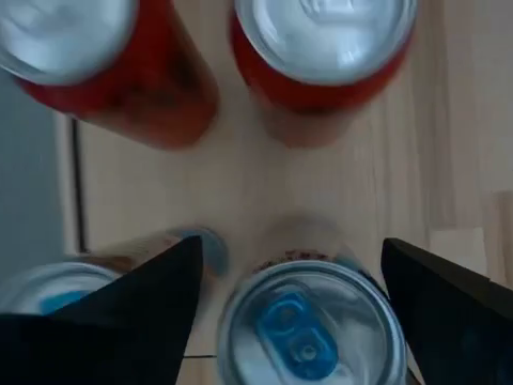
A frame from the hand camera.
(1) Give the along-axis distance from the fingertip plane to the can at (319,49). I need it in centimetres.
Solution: About 1.3 cm.
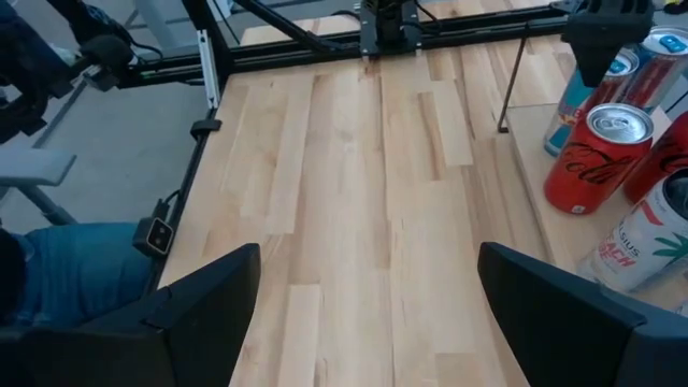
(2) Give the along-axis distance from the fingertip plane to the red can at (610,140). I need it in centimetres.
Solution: About 21.9 cm.
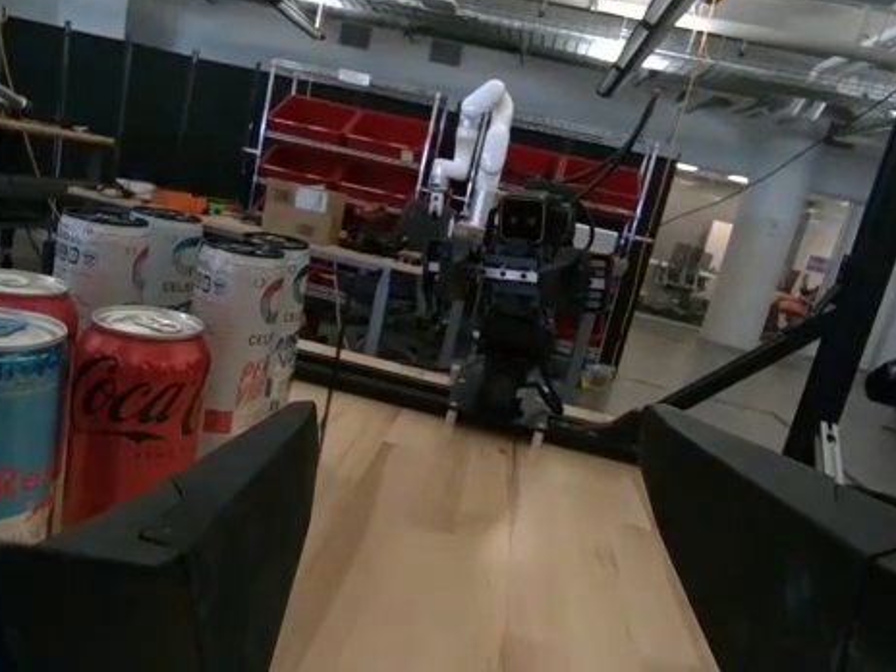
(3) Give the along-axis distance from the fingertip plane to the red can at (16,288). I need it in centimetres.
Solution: About 21.2 cm.
